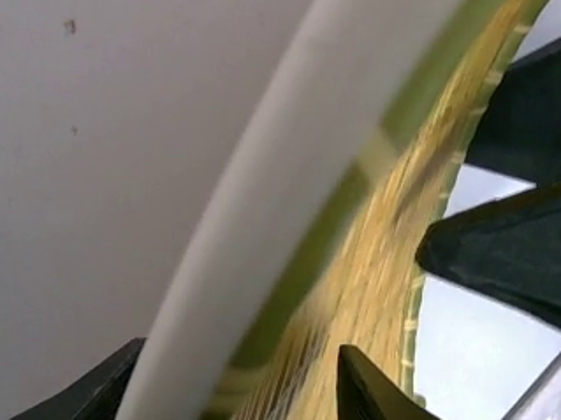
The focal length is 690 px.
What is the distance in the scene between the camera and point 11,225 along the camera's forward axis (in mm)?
153

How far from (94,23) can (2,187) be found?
0.136 ft

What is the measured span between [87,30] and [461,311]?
0.736 feet

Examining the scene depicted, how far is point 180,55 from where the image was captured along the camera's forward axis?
17.4 centimetres

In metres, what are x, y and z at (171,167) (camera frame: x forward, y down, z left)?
(0.180, -0.011, 0.028)

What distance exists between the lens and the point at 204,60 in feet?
0.59

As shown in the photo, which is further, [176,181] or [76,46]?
[176,181]

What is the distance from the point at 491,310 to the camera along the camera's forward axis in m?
0.34

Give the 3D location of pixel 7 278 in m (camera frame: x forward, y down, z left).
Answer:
(0.155, 0.016, 0.062)

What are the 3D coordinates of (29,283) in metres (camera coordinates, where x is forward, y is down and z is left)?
(0.159, 0.017, 0.059)

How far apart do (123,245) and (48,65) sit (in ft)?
0.16

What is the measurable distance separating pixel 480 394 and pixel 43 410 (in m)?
0.30

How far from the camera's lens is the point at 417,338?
296mm

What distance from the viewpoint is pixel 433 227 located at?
0.550 ft

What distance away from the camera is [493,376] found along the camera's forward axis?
36.4cm

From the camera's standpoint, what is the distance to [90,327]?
0.572 ft

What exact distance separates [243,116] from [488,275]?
0.08 metres

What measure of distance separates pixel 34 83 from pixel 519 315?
11.67 inches

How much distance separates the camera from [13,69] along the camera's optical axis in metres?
0.14
